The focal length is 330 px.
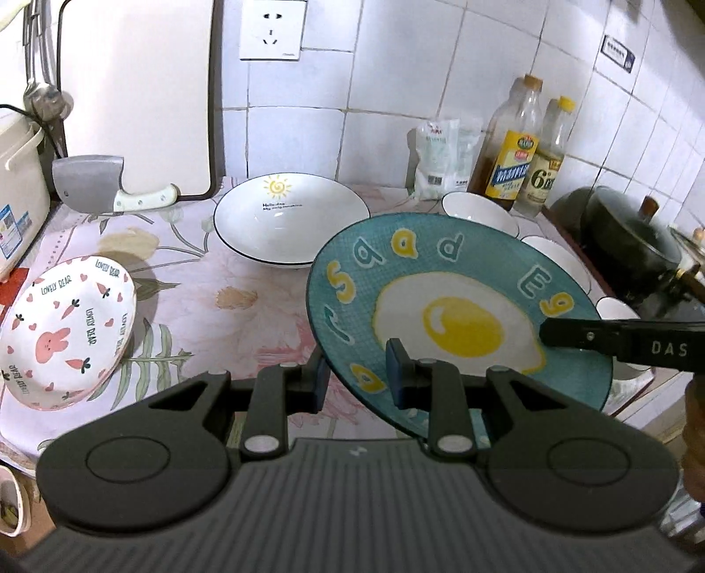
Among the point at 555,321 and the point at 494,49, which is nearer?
the point at 555,321

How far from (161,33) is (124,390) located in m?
0.441

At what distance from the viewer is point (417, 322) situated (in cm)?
19.3

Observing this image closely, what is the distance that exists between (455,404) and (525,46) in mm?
587

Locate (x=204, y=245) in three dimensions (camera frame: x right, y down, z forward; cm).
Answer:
(-19.6, -3.7, 39.5)

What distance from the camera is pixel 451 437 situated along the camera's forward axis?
2.43 inches

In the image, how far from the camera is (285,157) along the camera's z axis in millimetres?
508

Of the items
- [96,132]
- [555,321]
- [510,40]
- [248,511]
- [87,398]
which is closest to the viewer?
[248,511]

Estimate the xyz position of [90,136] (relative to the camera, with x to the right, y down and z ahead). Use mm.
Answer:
(-411, -213, 354)

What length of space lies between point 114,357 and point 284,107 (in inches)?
16.05

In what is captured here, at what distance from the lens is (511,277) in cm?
22.7

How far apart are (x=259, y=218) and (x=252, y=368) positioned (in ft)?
0.750

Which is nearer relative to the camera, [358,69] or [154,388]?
[154,388]

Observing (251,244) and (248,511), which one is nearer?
(248,511)

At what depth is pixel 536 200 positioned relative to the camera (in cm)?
56.3

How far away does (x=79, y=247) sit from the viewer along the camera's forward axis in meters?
0.345

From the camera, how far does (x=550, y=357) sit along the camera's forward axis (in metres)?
0.181

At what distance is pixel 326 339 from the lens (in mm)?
145

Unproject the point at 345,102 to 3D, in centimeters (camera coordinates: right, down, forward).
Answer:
(-1.6, -26.3, 45.7)

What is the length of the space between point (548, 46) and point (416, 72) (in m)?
0.261

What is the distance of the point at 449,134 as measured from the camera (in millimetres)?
489

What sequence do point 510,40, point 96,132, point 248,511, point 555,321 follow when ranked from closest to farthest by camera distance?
1. point 248,511
2. point 555,321
3. point 96,132
4. point 510,40

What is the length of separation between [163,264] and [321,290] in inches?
11.31
